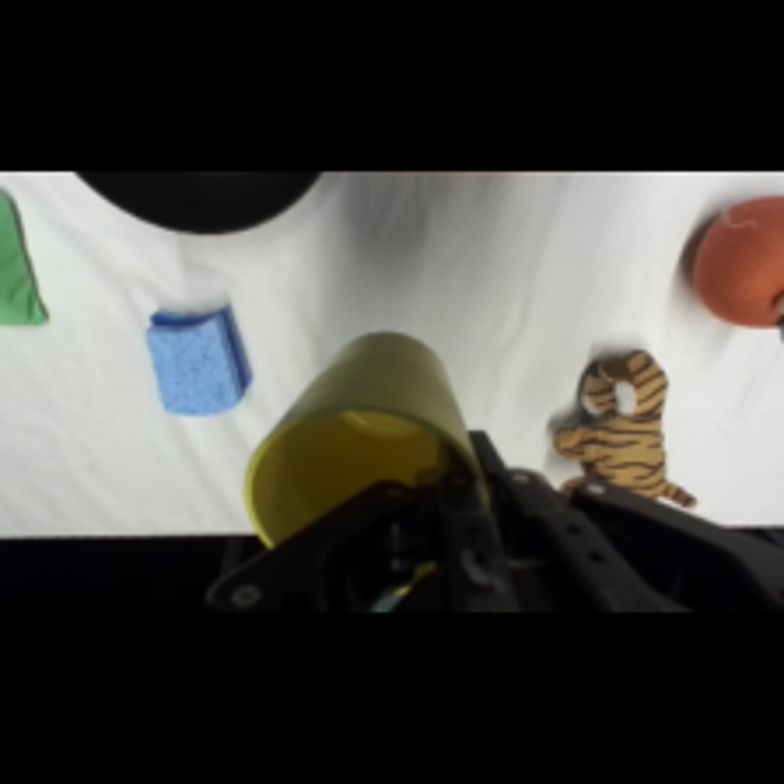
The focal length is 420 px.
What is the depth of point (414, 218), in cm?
31.8
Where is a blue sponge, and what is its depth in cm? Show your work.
Pixel: (201, 369)
Opposite edges: (188, 316), (213, 415)
Apparent size = √((213 − 188)² + (415 − 316)²) = 102 px
True size ≈ 7.7 cm
Depth = focal length × true size ÷ apparent size = 420 × 7.7 ÷ 102 = 31.7 cm
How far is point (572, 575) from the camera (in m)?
0.08
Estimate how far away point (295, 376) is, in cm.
36.9
